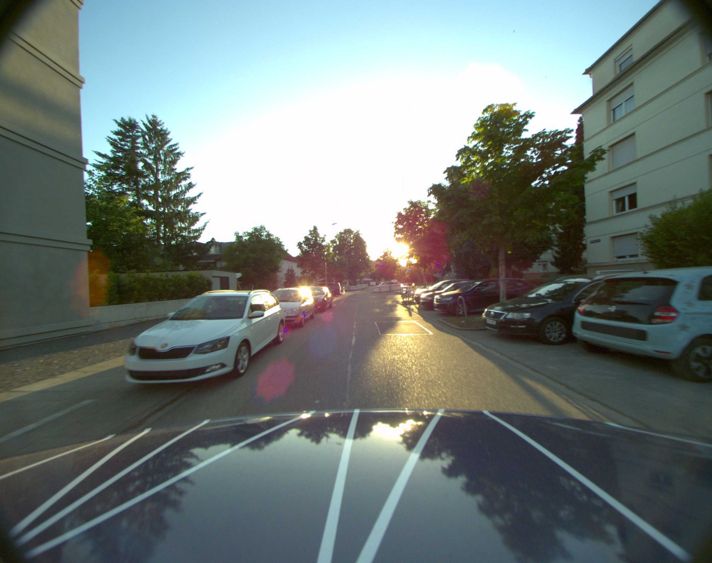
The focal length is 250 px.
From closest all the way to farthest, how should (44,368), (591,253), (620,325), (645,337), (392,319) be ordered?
(645,337) → (620,325) → (44,368) → (392,319) → (591,253)

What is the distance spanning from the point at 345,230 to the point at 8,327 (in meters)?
66.1

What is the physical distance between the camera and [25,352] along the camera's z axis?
22.8 ft

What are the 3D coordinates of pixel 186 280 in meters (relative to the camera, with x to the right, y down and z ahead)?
(-9.94, -0.24, 14.55)

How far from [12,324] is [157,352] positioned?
24.4 feet

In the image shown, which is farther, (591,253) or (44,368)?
(591,253)

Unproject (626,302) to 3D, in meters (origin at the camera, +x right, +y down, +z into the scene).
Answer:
(4.66, 0.32, 4.32)

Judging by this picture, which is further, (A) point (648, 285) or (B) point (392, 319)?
(B) point (392, 319)

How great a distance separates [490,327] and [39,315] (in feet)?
42.5

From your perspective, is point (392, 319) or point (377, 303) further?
point (377, 303)

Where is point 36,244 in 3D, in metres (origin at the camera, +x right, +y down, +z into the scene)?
(-9.63, -1.19, 7.50)

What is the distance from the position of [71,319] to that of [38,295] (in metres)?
1.17

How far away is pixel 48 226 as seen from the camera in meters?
7.83

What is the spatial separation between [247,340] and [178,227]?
35.6 metres

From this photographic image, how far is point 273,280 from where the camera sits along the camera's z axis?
3009 cm

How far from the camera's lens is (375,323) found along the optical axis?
1015 cm

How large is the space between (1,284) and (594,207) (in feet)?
95.5

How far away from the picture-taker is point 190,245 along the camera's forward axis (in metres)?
32.3

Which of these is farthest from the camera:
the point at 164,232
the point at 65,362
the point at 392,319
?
the point at 164,232

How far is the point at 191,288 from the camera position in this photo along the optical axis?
14897 millimetres

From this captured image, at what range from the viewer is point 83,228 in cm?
882

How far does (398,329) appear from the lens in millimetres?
8913

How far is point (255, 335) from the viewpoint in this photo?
16.5 ft
